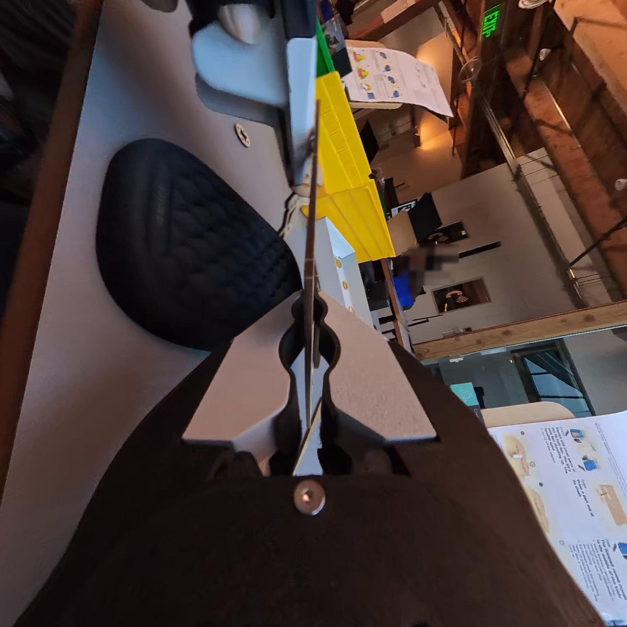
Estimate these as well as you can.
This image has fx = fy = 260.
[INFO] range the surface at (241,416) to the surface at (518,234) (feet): 18.3
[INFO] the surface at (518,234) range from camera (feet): 14.1
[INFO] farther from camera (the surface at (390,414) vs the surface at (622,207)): surface at (622,207)
